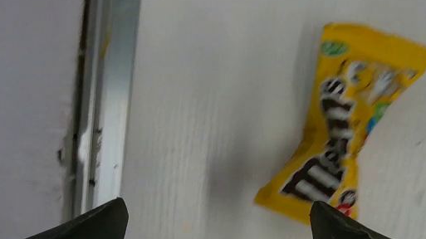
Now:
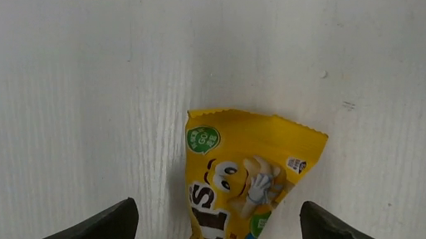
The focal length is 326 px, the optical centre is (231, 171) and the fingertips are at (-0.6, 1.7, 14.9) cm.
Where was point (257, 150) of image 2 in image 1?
[380, 56]
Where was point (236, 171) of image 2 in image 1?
[364, 69]
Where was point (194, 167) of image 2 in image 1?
[327, 68]
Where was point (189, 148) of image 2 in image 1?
[323, 54]
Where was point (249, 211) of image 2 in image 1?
[374, 99]
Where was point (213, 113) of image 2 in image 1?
[345, 28]
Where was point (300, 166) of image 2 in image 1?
[411, 73]
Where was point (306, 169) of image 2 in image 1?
[416, 77]
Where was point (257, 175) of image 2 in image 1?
[381, 73]
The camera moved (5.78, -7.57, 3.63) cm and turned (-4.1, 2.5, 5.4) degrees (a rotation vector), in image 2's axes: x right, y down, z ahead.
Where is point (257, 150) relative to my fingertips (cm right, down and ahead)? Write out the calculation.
In image 1: (380, 56)
Lens distortion: small
Without the rotation = (380, 56) rotated by (4.1, -2.5, -5.4) degrees = (355, 18)
Parallax in y = 18 - 150 = -132 px
Pixels from centre = 18 - 171 = -153 px
Depth = (focal length * move down - pixels from centre * move ahead) / parallax = (326 * (-7.57) - (-153) * 3.63) / (-132) = (-2467.82 - (-555.39)) / (-132) = -1912.43 / (-132) = 14.5 cm
Right of the camera = (x - centre x) * depth / focal length = (257 - 231) * 14.5 / 326 = 1.2 cm
Down from the camera = (y - centre y) * depth / focal length = (150 - 171) * 14.5 / 326 = -0.9 cm
Offset = (right, down, depth) - fingertips = (1.2, -0.9, 14.5) - (-0.6, 1.7, 14.9) = (1.8, -2.6, -0.4) cm
Between the fingers? no
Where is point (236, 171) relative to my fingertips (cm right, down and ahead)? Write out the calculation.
In image 1: (364, 69)
Lens distortion: small
Without the rotation = (364, 69) rotated by (4.1, -2.5, -5.4) degrees = (340, 33)
Parallax in y = 33 - 171 = -138 px
Pixels from centre = 33 - 171 = -138 px
Depth = (focal length * move down - pixels from centre * move ahead) / parallax = (326 * (-7.57) - (-138) * 3.63) / (-138) = (-2467.82 - (-500.94)) / (-138) = -1966.88 / (-138) = 14.3 cm
Right of the camera = (x - centre x) * depth / focal length = (236 - 231) * 14.3 / 326 = 0.2 cm
Down from the camera = (y - centre y) * depth / focal length = (171 - 171) * 14.3 / 326 = 0.0 cm
Offset = (right, down, depth) - fingertips = (0.2, 0.0, 14.3) - (-0.6, 1.7, 14.9) = (0.8, -1.7, -0.6) cm
Between the fingers? maybe
